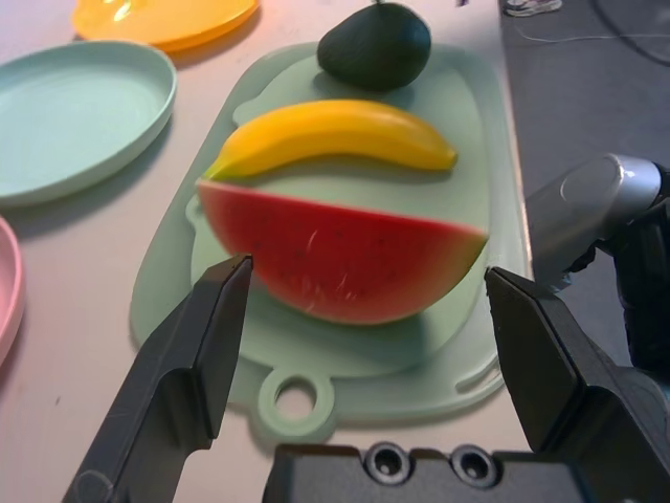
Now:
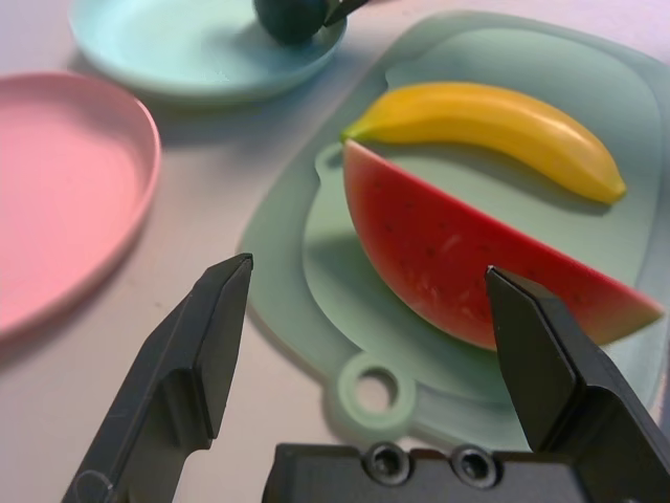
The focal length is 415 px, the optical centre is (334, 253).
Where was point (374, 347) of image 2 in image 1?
[284, 361]
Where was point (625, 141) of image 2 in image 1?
[449, 116]
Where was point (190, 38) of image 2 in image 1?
[27, 133]
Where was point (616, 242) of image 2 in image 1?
[465, 198]
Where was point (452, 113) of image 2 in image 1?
[296, 132]
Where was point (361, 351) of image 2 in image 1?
[273, 369]
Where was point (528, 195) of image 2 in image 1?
[384, 182]
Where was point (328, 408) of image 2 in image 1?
[257, 434]
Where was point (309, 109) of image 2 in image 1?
[168, 167]
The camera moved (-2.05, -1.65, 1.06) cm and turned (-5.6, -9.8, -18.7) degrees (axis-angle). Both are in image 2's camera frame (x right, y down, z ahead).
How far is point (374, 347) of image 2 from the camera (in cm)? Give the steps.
In image 1: (284, 361)
Lens distortion: small
With the camera's turn undone = (284, 361) rotated by (5.6, 9.8, 18.7) degrees = (330, 309)
Shift in x = 330 - 374 = -44 px
Pixels from centre = 330 - 334 = -4 px
Depth = (focal length × move right - pixels from centre × move ahead) / shift = (415 × (-2.05) - (-4) × 1.06) / (-44) = (-850.75 - (-4.24)) / (-44) = -846.51 / (-44) = 19.2 cm
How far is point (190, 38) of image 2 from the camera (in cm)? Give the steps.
In image 1: (27, 133)
Lens distortion: small
With the camera's turn undone = (27, 133) rotated by (5.6, 9.8, 18.7) degrees = (170, 24)
Shift in x = 170 - 190 = -20 px
Pixels from centre = 170 - 334 = -164 px
Depth = (focal length × move right - pixels from centre × move ahead) / shift = (415 × (-2.05) - (-164) × 1.06) / (-20) = (-850.75 - (-173.84)) / (-20) = -676.91 / (-20) = 33.8 cm
